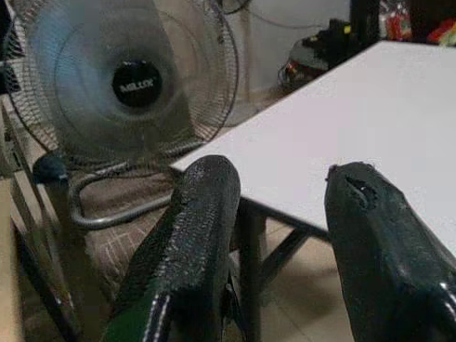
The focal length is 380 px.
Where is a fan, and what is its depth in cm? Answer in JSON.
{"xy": [123, 67], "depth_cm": 73.1}
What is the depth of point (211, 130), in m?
0.880
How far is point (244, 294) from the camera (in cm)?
57.6
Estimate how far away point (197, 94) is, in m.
0.833
